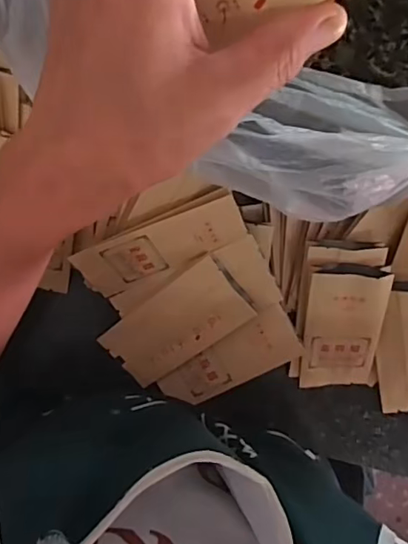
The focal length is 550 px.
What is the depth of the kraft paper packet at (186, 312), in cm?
38.3
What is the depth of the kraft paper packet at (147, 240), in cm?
35.1
